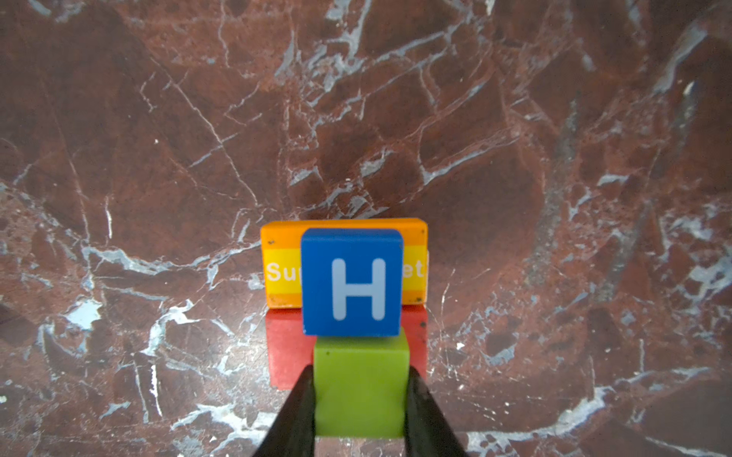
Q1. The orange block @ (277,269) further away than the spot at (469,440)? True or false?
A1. False

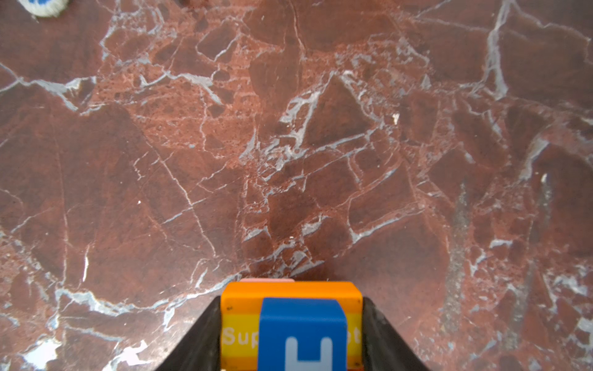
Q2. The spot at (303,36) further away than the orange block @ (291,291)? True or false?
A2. True

